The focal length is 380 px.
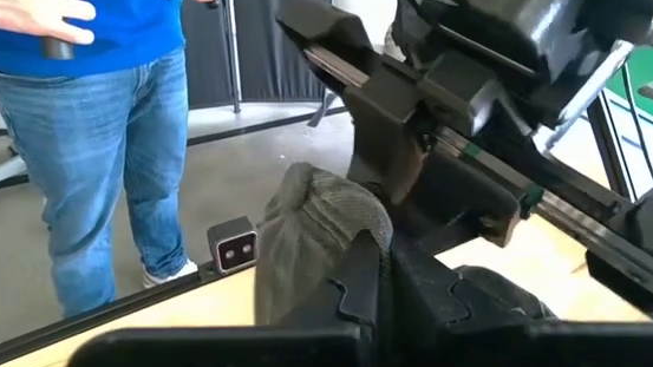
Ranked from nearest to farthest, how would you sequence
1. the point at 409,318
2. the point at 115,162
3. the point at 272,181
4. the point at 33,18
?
the point at 409,318, the point at 33,18, the point at 115,162, the point at 272,181

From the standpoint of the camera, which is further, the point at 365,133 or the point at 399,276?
the point at 365,133

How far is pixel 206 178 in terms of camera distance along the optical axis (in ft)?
6.196

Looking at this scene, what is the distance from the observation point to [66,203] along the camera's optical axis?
852 millimetres

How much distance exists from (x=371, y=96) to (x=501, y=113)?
0.144ft

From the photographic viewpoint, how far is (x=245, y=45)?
2185 mm

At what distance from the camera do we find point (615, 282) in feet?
0.412

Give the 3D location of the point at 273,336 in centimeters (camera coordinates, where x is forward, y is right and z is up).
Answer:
(3.4, -0.5, -1.4)

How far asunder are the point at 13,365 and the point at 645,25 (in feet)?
1.498

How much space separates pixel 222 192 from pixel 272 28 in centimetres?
99.6

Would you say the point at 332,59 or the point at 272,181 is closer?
the point at 332,59

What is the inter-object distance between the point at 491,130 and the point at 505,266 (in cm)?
38.6

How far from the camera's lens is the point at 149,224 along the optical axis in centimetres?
111.2

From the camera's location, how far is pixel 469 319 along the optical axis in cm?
5.7

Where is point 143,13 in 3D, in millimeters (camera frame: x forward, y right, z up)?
(712, -337, 314)

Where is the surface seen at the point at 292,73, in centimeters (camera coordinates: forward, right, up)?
(236.8, -21.0, 68.3)

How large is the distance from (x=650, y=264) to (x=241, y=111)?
2.463 metres

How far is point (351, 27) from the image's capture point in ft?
0.484

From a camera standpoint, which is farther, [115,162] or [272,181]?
[272,181]

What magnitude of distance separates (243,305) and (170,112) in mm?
691

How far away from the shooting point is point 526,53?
91 millimetres

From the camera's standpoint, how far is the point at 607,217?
0.107 meters

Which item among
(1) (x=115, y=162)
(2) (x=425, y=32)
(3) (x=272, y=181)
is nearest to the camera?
(2) (x=425, y=32)
